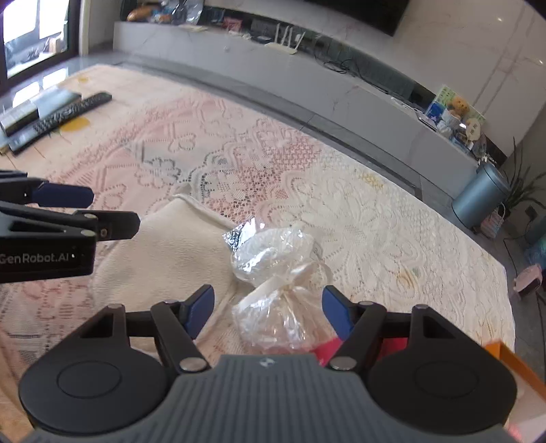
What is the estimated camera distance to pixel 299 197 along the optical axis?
0.325 m

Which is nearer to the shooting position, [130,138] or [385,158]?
[130,138]

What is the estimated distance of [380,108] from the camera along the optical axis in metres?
1.264

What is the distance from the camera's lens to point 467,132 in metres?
1.179

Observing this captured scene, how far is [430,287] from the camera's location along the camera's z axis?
0.294m

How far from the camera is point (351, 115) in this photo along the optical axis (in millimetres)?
1374

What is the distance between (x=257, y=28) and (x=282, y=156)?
65.87 inches

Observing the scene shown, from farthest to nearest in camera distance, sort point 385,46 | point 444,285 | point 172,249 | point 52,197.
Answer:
1. point 385,46
2. point 444,285
3. point 172,249
4. point 52,197

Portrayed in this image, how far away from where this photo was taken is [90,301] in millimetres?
175

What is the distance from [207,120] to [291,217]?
0.226 metres

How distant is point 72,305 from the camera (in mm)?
168

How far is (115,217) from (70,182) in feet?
0.635

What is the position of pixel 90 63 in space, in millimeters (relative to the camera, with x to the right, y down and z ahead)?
(-1518, -1416, 1403)

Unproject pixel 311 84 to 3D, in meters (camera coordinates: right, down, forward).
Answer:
(0.253, -0.873, 1.343)

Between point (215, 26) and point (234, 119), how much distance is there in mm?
1744

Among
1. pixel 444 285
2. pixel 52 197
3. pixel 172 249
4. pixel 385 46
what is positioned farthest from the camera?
pixel 385 46

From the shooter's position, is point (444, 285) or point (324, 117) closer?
point (444, 285)

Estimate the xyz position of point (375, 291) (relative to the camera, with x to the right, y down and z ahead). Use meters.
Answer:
(0.120, 0.070, 0.266)

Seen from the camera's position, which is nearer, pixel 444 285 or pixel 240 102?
pixel 444 285

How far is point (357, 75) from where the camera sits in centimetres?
137.1

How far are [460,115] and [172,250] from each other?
175.3cm

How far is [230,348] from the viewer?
0.193 m

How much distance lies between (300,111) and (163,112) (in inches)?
49.43
